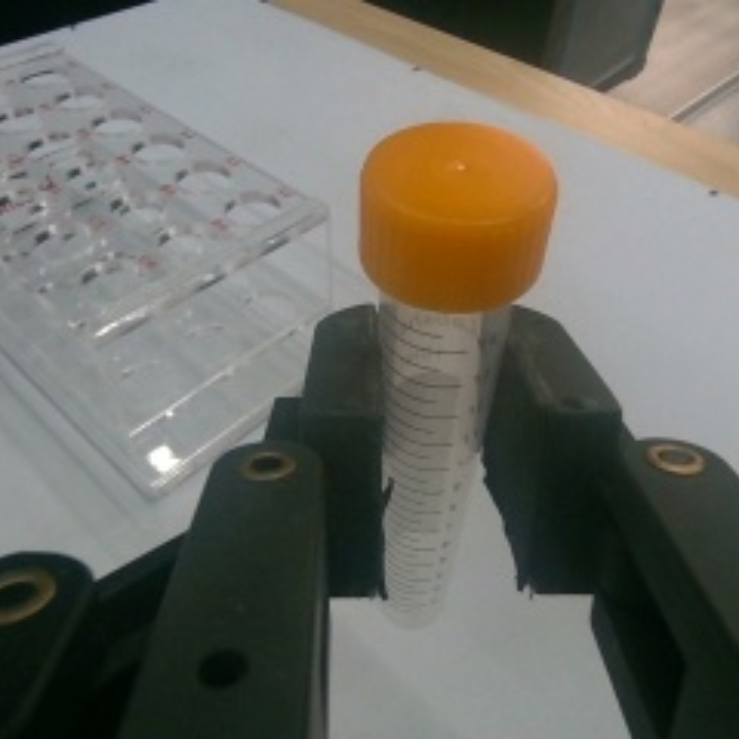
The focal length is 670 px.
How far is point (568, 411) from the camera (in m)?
0.07
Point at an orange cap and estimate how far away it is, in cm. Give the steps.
Location: (460, 183)
Edge pixels: (361, 218), (549, 218)
Size in pixels = 549 - 361 = 188 px
Physical size: about 1.7 cm
Distance from the camera = focal length * physical size / size in pixels = 670 * 1.7 / 188 = 6.1 cm
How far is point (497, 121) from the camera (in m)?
0.38
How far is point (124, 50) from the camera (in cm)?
42.4
